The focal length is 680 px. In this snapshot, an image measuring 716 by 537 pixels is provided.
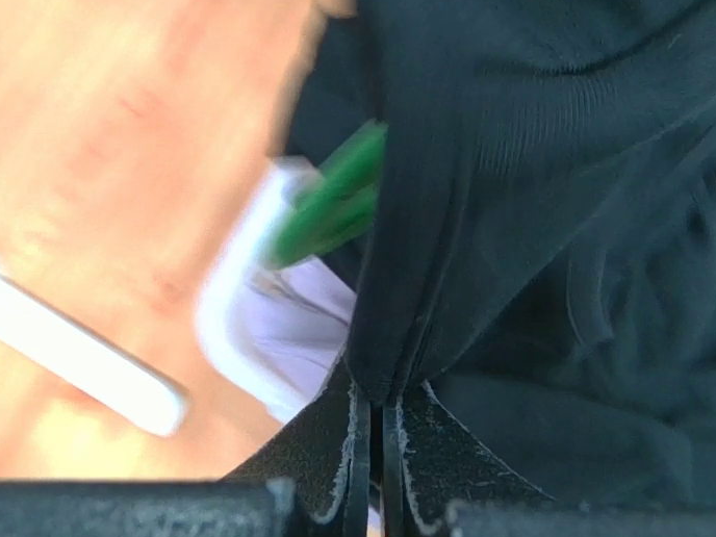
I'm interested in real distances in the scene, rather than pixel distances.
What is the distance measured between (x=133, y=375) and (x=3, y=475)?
0.376 ft

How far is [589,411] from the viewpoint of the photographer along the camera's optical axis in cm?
28.1

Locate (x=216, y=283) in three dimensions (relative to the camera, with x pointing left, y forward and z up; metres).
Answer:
(0.076, 0.370, -0.008)

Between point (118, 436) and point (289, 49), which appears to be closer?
point (118, 436)

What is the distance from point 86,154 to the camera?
0.495 metres

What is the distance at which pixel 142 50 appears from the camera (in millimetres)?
508

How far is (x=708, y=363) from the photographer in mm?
328

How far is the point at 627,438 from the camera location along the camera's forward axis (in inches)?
10.84

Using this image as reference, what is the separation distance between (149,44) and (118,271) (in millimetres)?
172

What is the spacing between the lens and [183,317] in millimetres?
470

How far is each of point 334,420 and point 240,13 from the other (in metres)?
0.472

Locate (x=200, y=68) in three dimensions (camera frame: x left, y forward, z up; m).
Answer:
(0.116, 0.503, 0.148)

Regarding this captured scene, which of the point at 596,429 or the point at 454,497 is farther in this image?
the point at 596,429

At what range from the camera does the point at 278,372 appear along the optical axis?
358 mm

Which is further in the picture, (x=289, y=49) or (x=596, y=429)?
(x=289, y=49)

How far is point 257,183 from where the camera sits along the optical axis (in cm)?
48.5

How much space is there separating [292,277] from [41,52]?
0.299m
